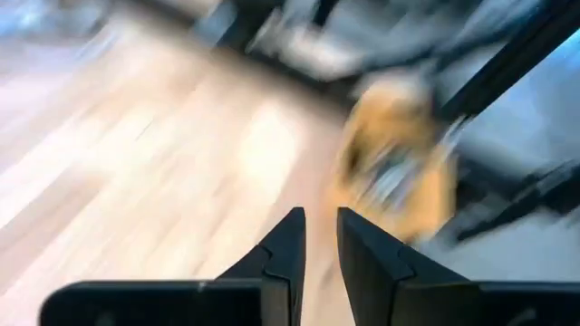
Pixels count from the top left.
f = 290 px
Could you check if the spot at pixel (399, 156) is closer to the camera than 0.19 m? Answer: no
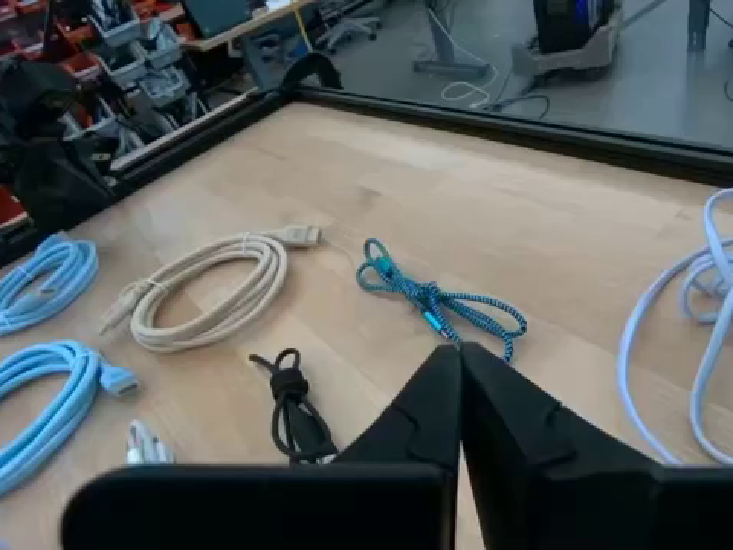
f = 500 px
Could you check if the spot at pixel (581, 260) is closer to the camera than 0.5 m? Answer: yes
